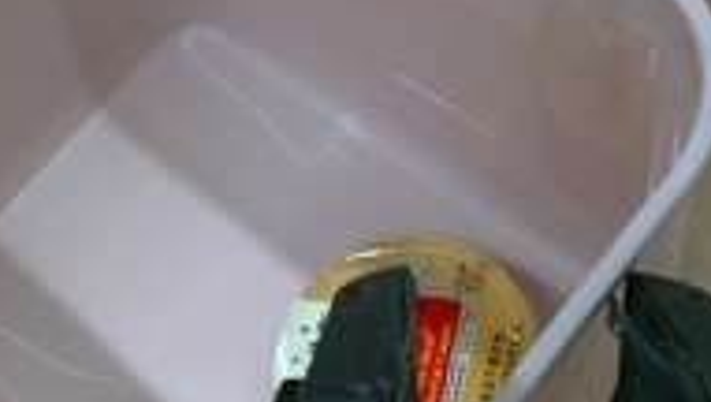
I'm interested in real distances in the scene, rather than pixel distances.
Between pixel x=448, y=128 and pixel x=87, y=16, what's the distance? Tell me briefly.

Straight-line distance, pixel x=448, y=128 to pixel x=87, y=16: 12.8 centimeters.

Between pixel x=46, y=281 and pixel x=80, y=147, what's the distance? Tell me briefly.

Straight-line distance, pixel x=46, y=281 to pixel x=80, y=147: 4.9 centimeters.

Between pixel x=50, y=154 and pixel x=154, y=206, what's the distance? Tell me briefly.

Straight-line distance, pixel x=50, y=154 to pixel x=154, y=206: 4.8 centimeters.

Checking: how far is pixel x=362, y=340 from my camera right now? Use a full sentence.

The distance from the camera to pixel x=362, y=340 is 8.5 centimeters.

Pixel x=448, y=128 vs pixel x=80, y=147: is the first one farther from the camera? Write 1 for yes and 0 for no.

0

